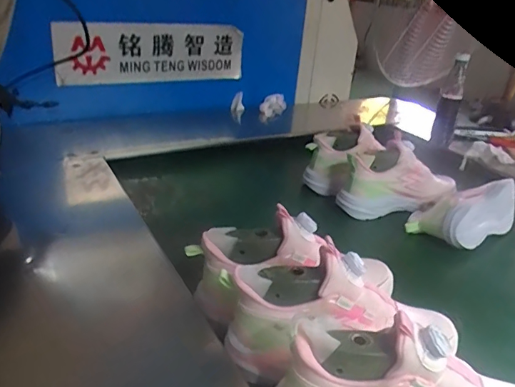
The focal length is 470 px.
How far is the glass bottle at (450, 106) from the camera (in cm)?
117.2
